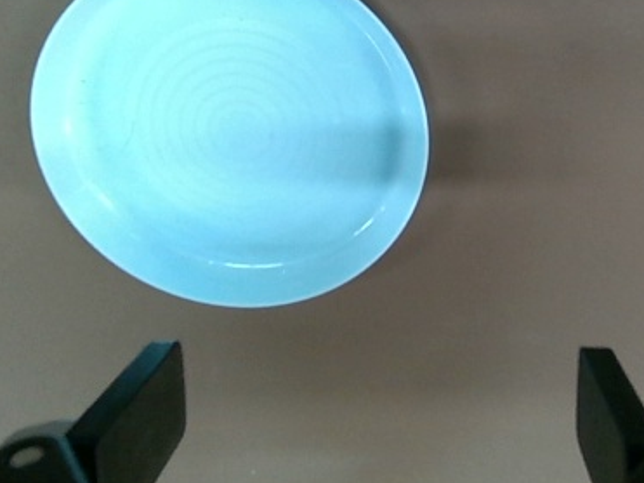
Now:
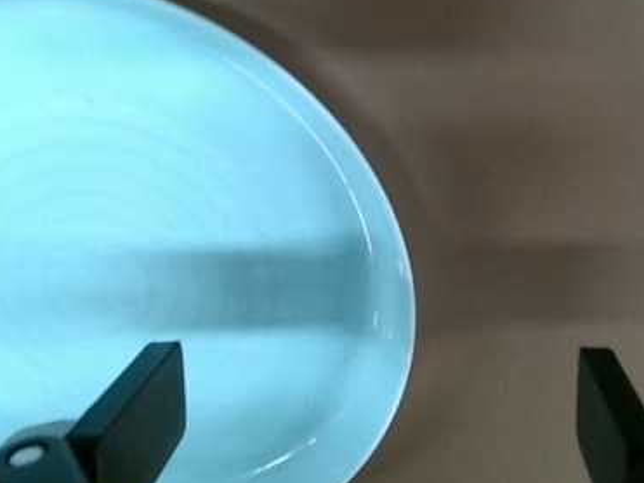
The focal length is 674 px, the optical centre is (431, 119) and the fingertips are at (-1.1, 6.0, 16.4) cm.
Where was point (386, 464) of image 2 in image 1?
[397, 261]
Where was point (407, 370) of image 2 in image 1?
[416, 202]
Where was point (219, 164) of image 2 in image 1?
[319, 62]
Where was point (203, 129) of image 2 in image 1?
[312, 40]
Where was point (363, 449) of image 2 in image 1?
[383, 245]
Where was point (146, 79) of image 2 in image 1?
[281, 8]
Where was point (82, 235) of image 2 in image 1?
[234, 100]
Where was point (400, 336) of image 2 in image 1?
[413, 177]
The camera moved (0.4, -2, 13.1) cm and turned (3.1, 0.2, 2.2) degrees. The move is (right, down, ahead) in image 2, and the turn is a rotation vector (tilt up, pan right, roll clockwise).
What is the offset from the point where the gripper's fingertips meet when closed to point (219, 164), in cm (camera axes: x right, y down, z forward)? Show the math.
Match in image 1: (319, 62)
Lens distortion: small
Without the rotation = (319, 62) rotated by (-3.1, -0.2, -2.2) degrees = (316, 103)
Parallax in x = 316 - 219 = 97 px
Pixels from centre = 316 - 431 = -115 px
Depth = (focal length · move right - pixels from centre · move ahead) / parallax = (674 · 0.4 - (-115) · 13.1) / 97 = (269.6 - (-1506.5)) / 97 = 1776.1 / 97 = 18.3 cm
Right of the camera = (x - centre x) · depth / focal length = (219 - 431) · 18.3 / 674 = -5.8 cm
Down from the camera = (y - centre y) · depth / focal length = (164 - 119) · 18.3 / 674 = 1.2 cm
From the fingertips = (right, down, depth) - fingertips = (-5.8, 1.2, 18.3) - (-1.1, 6.0, 16.4) = (-4.7, -4.8, 1.9) cm
Between the fingers? no
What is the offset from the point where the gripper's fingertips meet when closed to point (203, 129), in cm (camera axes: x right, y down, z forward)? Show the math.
Match in image 1: (312, 40)
Lens distortion: small
Without the rotation = (312, 40) rotated by (-3.1, -0.2, -2.2) degrees = (308, 81)
Parallax in x = 308 - 203 = 105 px
Pixels from centre = 308 - 431 = -123 px
Depth = (focal length · move right - pixels from centre · move ahead) / parallax = (674 · 0.4 - (-123) · 13.1) / 105 = (269.6 - (-1611.3)) / 105 = 1880.9 / 105 = 17.9 cm
Right of the camera = (x - centre x) · depth / focal length = (203 - 431) · 17.9 / 674 = -6.1 cm
Down from the camera = (y - centre y) · depth / focal length = (129 - 119) · 17.9 / 674 = 0.3 cm
From the fingertips = (right, down, depth) - fingertips = (-6.1, 0.3, 17.9) - (-1.1, 6.0, 16.4) = (-5.0, -5.7, 1.5) cm
Between the fingers? no
